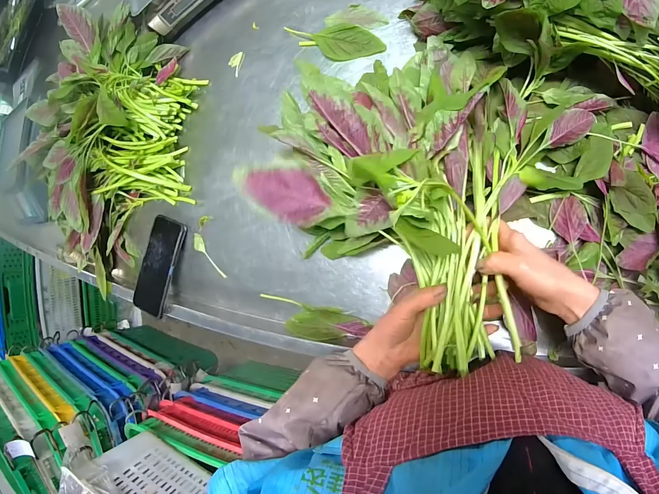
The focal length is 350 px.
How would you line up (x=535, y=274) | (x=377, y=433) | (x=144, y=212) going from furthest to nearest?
(x=144, y=212), (x=535, y=274), (x=377, y=433)

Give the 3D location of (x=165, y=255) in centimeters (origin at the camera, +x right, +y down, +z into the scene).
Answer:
(-27.9, 1.8, 54.1)

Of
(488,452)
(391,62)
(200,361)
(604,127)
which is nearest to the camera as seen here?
(488,452)

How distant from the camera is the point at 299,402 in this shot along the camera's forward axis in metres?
0.321

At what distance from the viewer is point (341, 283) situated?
18.54 inches

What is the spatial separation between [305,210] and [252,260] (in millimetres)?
190

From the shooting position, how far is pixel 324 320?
1.543 feet

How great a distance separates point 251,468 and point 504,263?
1.006 feet

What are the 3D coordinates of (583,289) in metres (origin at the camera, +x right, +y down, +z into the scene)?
(0.233, 0.044, 0.259)

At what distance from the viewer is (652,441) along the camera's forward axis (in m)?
0.153

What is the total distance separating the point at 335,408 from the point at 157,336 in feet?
4.853

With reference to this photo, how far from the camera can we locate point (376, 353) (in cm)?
35.3

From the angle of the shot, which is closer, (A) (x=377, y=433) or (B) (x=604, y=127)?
(A) (x=377, y=433)

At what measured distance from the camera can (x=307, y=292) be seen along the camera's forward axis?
19.38 inches

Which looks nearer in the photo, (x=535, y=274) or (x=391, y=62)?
(x=535, y=274)

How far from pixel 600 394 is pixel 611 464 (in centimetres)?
9.1

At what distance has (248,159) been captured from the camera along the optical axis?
509 millimetres

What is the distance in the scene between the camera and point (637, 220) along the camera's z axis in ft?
0.946

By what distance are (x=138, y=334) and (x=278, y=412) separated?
1.495 metres

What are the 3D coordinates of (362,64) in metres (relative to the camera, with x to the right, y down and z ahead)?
(0.039, -0.262, 0.452)

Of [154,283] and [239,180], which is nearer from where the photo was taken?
[239,180]

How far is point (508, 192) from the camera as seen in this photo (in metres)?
0.318

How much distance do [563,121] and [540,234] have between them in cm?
14.8
